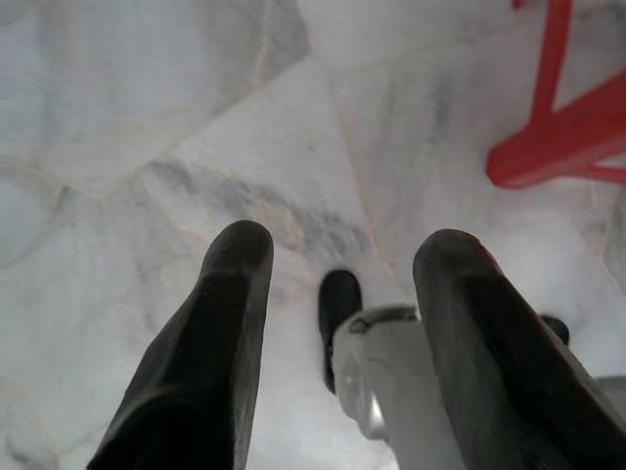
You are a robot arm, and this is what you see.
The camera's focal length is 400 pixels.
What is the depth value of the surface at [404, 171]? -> Looks like 64.9 cm.
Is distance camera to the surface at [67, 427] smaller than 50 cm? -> no
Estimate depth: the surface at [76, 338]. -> It's 67.5 cm away.
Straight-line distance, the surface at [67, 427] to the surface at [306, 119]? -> I'd say 66.1 cm.
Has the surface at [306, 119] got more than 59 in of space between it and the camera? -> no
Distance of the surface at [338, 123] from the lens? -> The surface at [338, 123] sits about 65.5 cm away.
